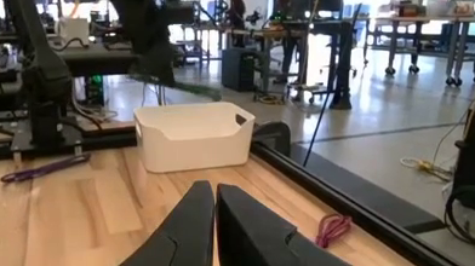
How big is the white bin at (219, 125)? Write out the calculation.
True size ≈ 19.0 cm
Opposite edges: (137, 140), (251, 133)
Size in pixels = sqrt((251 - 137)^2 + (140 - 133)^2) = 114 px
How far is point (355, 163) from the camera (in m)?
2.740
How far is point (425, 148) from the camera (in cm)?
300.5
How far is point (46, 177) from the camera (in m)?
0.628
